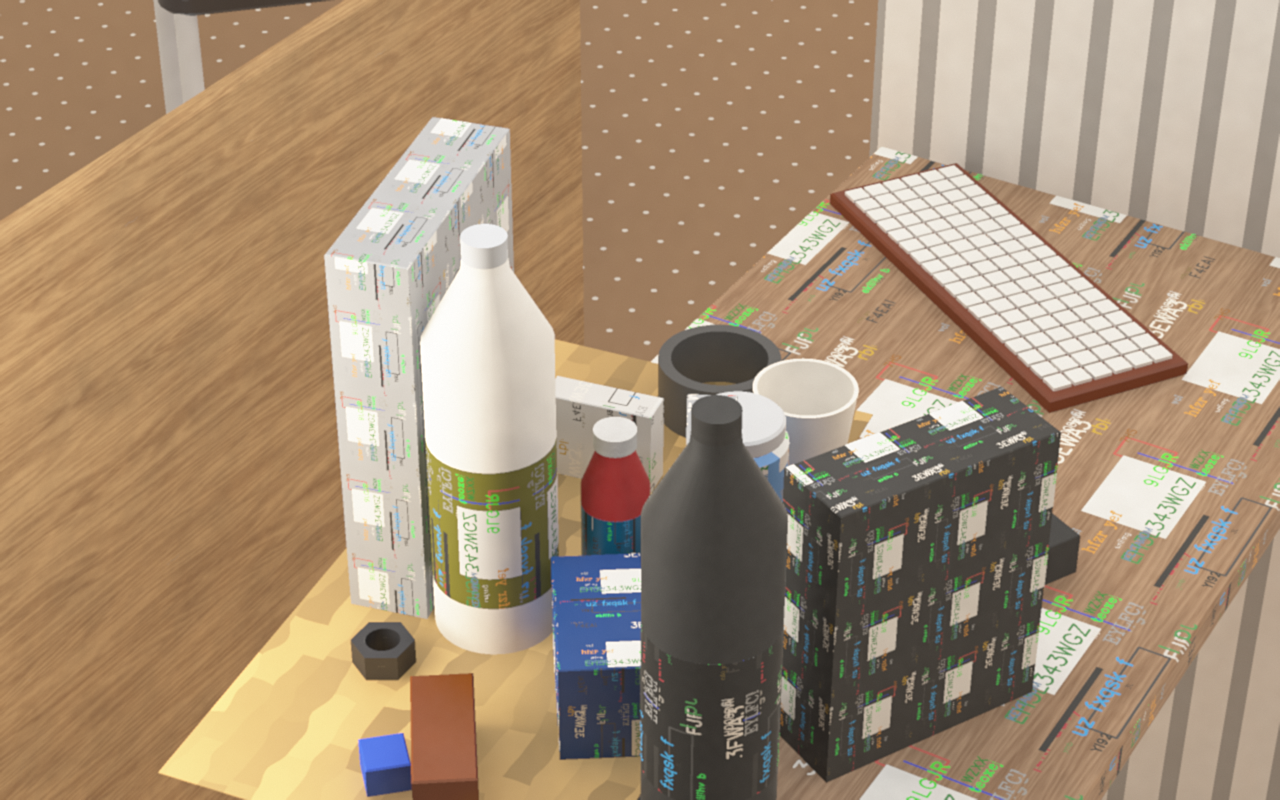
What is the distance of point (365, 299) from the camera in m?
1.74

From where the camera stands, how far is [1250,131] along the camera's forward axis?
2236mm

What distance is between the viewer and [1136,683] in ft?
5.98

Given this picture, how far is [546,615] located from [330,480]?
62.4 cm

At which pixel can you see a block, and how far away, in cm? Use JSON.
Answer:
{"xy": [385, 764], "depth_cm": 171.6}

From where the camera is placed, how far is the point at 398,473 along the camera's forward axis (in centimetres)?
180.9

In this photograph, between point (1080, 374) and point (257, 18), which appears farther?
point (257, 18)

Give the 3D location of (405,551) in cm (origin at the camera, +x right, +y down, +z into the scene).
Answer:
(-16.3, 10.5, 184.6)

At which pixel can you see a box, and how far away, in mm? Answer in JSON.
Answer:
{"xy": [914, 579], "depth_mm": 1683}

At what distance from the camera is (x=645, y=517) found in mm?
1583

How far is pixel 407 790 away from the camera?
1.73 metres

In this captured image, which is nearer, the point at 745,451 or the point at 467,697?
the point at 745,451

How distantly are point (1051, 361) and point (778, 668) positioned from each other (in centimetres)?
57.6

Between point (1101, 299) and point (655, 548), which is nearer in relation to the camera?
point (655, 548)

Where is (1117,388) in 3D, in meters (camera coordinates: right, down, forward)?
(0.378, -0.009, 2.105)

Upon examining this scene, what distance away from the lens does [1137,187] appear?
2321 mm

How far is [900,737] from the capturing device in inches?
69.18

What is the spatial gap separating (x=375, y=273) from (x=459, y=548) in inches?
8.04

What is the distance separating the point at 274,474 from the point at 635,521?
0.60 metres
